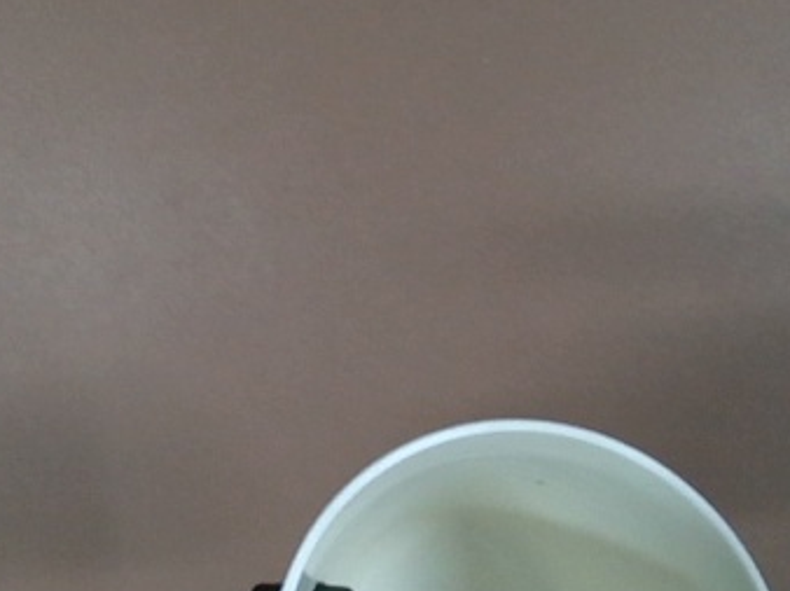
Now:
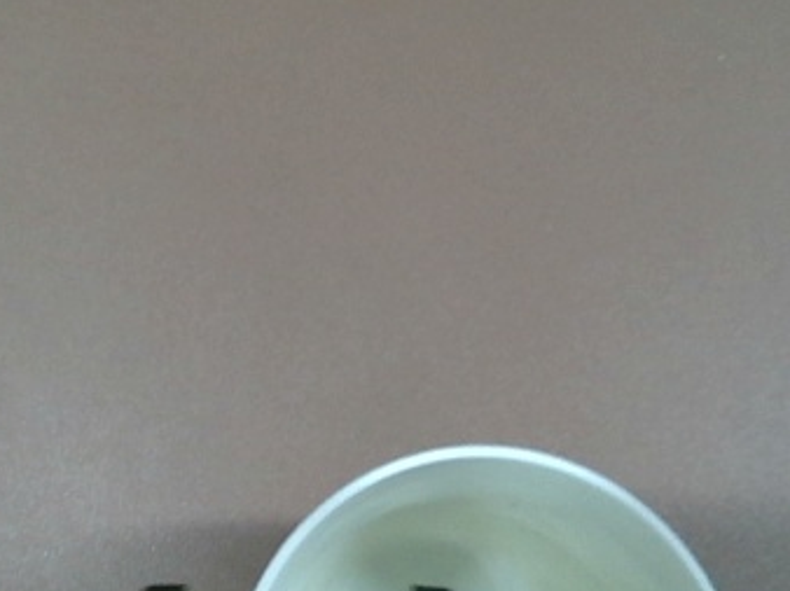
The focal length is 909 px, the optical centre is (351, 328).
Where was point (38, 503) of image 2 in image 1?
[75, 355]
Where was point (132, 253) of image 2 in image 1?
[111, 209]
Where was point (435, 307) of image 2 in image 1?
[292, 236]
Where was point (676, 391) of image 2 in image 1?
[437, 284]
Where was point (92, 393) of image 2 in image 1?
[97, 294]
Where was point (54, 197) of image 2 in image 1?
[62, 175]
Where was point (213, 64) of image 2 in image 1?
[150, 80]
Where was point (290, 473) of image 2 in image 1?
[211, 336]
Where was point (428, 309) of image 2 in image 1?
[288, 238]
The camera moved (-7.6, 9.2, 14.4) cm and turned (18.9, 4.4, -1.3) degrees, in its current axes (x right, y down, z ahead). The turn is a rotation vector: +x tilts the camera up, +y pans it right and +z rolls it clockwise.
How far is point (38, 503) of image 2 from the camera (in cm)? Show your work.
Same point in image 1: (75, 355)
Lens distortion: small
Corrected for the turn = (75, 355) rotated by (-18.9, -4.4, 1.3) degrees = (-30, 667)
Shift in y = 667 - 503 = 164 px
Pixels from centre = 667 - 328 = 339 px
Depth = (focal length * move down - pixels from centre * move ahead) / shift = (909 * 9.2 - 339 * 14.4) / 164 = (8362.8 - 4881.6) / 164 = 3481.2 / 164 = 21.2 cm
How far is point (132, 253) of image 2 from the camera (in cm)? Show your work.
Same point in image 1: (111, 209)
Lens distortion: small
Corrected for the turn = (111, 209) rotated by (-18.9, -4.4, 1.3) degrees = (30, 506)
Shift in y = 506 - 253 = 253 px
Pixels from centre = 506 - 328 = 178 px
Depth = (focal length * move down - pixels from centre * move ahead) / shift = (909 * 9.2 - 178 * 14.4) / 253 = (8362.8 - 2563.2) / 253 = 5799.6 / 253 = 22.9 cm
